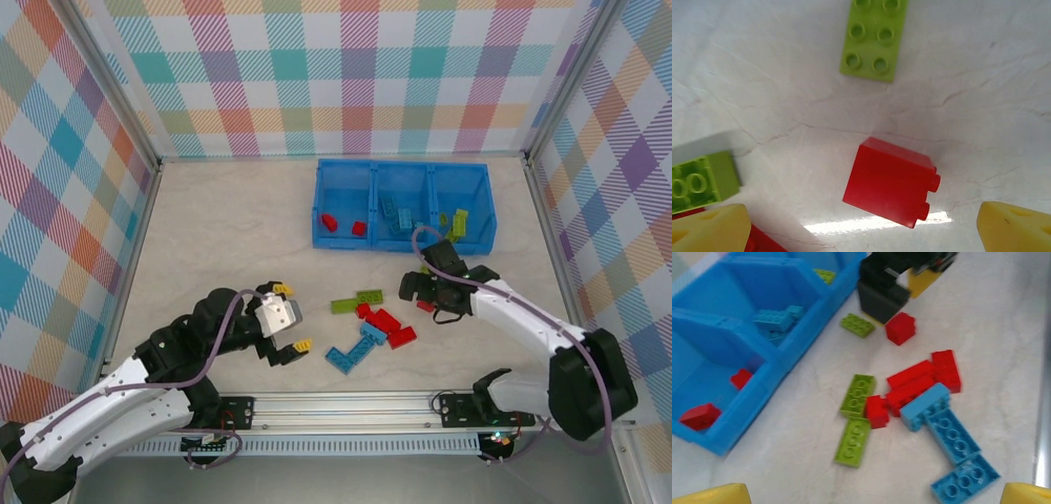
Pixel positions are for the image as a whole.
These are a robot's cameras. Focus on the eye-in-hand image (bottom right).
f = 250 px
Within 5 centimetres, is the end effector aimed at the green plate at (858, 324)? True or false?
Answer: true
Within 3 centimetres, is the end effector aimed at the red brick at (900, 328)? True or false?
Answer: false
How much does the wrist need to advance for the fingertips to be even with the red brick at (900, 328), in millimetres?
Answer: 328 millimetres
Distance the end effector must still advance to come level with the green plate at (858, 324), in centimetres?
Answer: 39.0 centimetres
